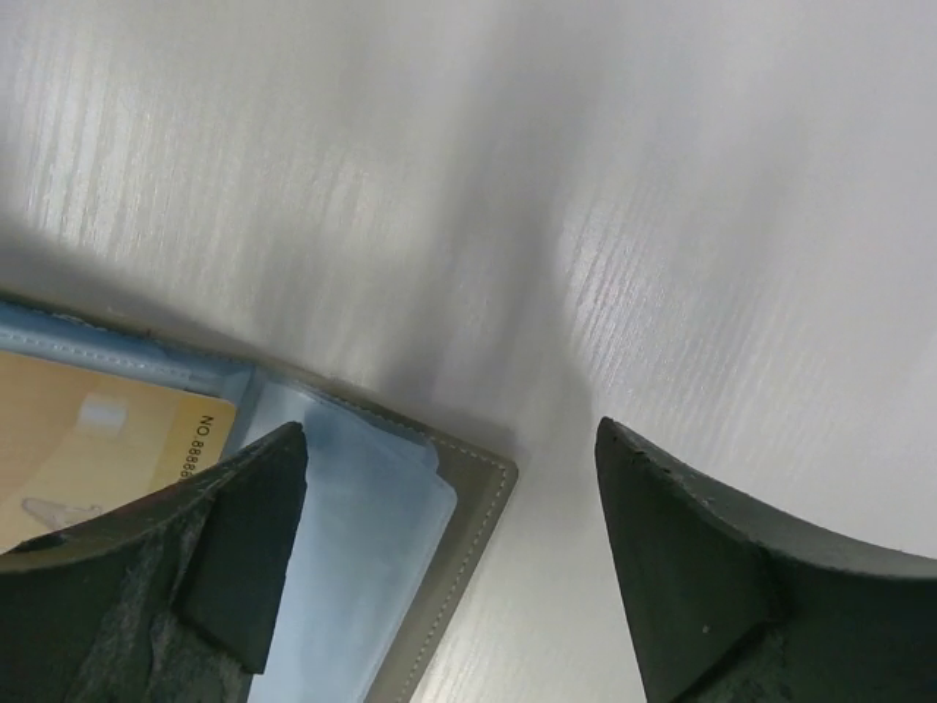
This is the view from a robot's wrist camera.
left or right for the tan card seen at (103, 440)
Answer in JSON.
=> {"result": "left"}
